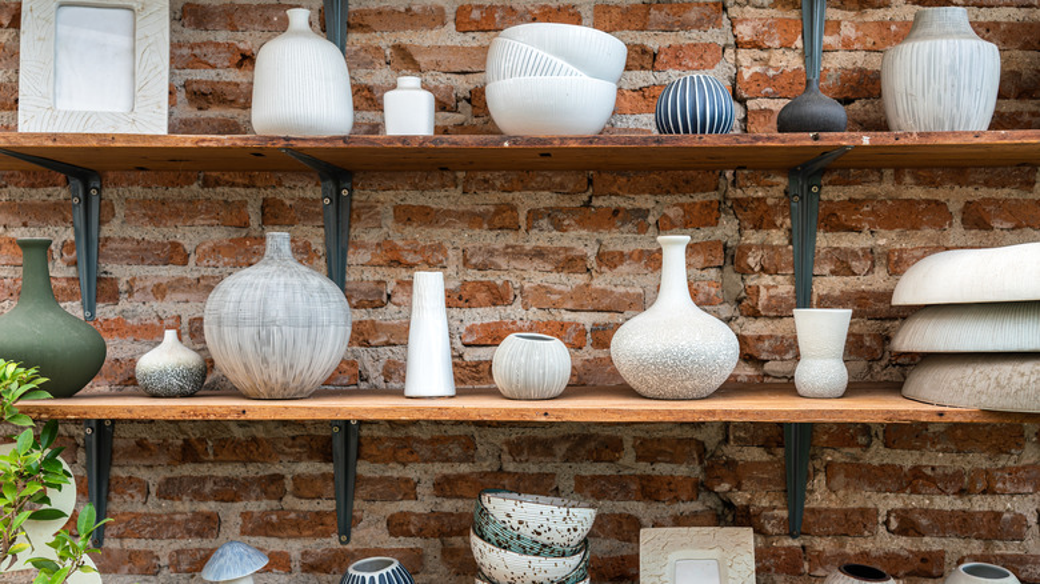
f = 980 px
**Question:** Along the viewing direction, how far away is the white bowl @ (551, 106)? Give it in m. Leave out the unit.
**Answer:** 1.35

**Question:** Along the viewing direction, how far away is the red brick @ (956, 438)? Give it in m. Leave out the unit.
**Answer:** 1.55

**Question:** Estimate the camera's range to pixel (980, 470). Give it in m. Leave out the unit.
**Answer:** 1.55

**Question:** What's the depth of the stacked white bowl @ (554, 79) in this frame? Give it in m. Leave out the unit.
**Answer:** 1.35

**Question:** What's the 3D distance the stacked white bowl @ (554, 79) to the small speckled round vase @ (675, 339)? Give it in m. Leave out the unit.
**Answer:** 0.40

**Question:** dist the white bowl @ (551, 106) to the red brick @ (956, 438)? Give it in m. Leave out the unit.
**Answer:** 0.83

